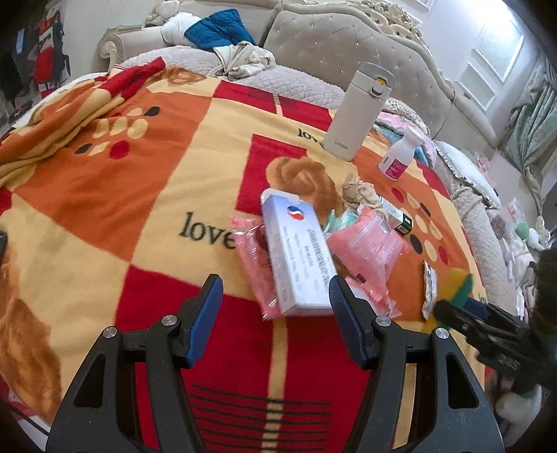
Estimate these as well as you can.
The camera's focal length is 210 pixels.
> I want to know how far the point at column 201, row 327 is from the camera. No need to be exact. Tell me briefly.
3 inches.
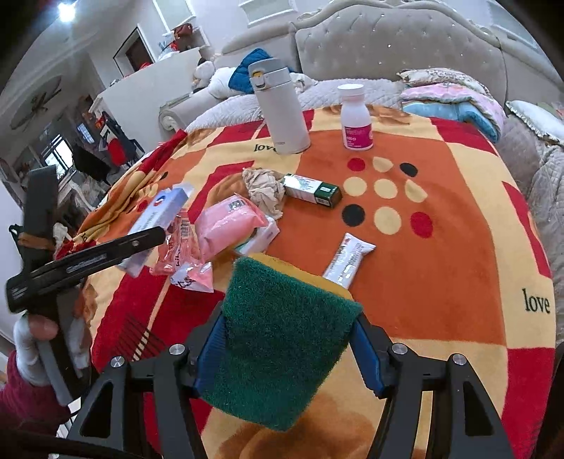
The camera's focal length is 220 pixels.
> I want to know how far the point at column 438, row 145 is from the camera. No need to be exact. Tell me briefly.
11 inches.
